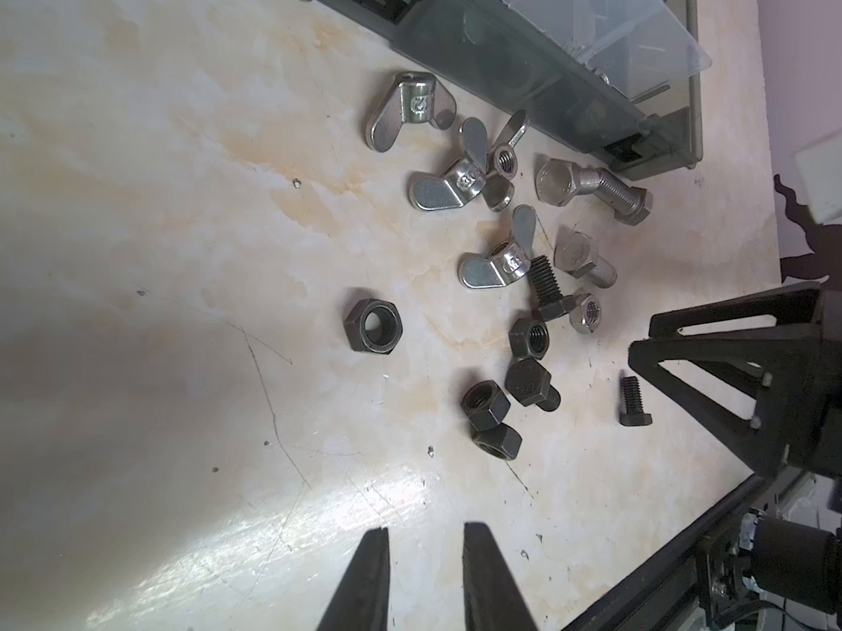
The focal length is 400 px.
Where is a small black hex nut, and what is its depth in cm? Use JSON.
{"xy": [378, 340], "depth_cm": 16.7}
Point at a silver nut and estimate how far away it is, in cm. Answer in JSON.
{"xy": [587, 315], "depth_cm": 25.9}
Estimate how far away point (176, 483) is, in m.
0.128
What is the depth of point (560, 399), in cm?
22.7
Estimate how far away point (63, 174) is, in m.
0.115
